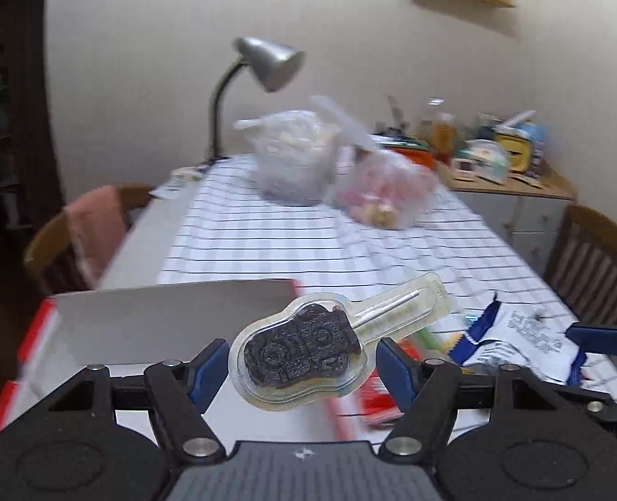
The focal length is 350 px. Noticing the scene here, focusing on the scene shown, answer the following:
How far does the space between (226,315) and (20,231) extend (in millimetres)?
3011

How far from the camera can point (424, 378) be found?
99 millimetres

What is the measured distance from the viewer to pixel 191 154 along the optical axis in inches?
42.15

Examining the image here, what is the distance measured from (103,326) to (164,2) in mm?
1018

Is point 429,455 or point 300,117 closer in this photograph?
point 429,455

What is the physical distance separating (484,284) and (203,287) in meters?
0.459

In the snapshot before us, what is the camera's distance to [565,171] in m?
1.033

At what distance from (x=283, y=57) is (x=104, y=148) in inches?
27.95

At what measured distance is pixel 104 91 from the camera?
0.911m

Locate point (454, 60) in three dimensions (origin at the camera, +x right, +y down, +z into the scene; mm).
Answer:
(524, -684, 1025)

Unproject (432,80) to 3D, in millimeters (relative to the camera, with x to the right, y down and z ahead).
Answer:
(437, -601, 1053)

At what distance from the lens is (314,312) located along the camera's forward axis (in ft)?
0.505

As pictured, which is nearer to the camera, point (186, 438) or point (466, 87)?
point (186, 438)

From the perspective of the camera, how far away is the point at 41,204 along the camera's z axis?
207.7 centimetres

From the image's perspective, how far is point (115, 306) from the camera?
0.325 meters

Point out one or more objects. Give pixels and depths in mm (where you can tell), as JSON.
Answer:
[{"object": "black-and-white checked cloth", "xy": [306, 241], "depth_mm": 644}, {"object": "clear plastic blister", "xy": [302, 354]}, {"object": "grey desk lamp", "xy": [267, 64], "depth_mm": 730}, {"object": "open red-and-white cardboard box", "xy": [159, 320], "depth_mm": 345}]

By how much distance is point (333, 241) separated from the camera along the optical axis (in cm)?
64.7
